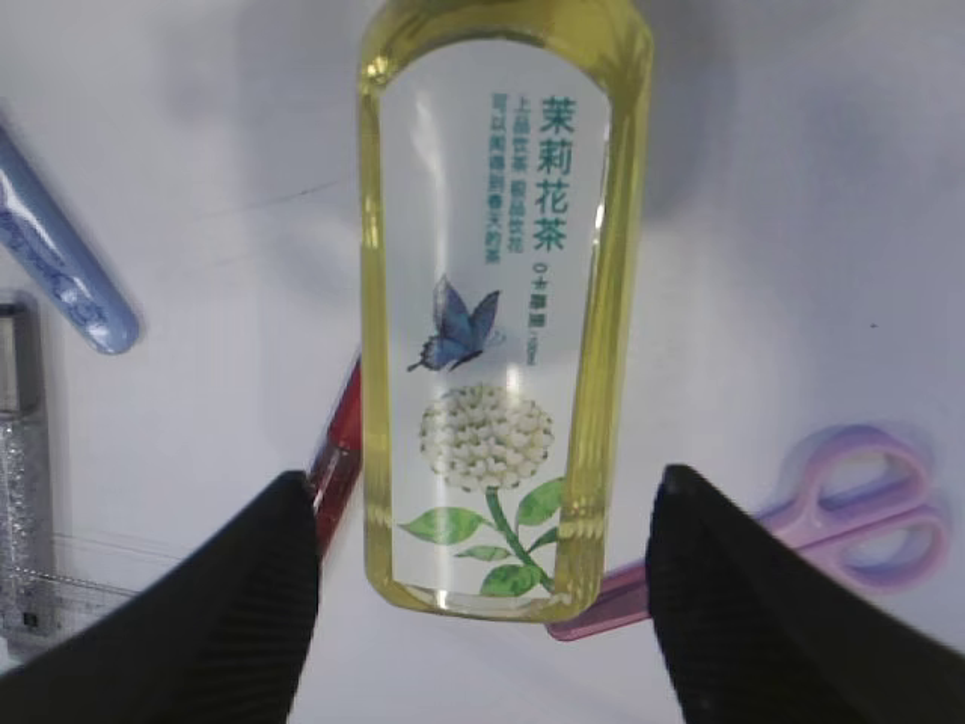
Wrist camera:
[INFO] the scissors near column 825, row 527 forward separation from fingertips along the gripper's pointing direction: 73 mm
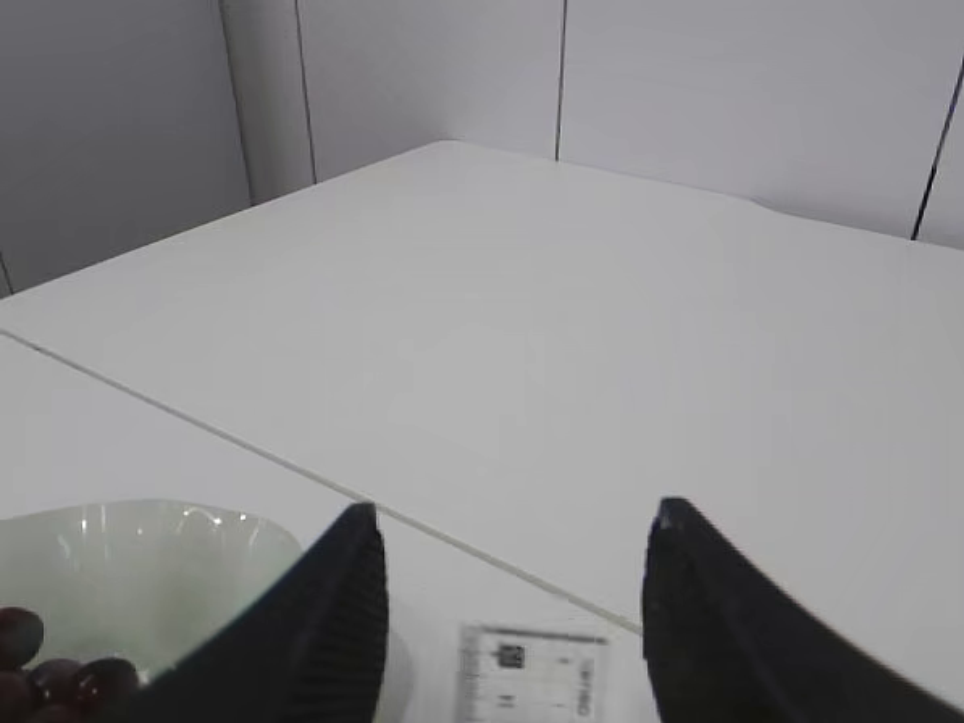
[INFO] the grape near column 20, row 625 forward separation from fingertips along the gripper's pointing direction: 89 mm
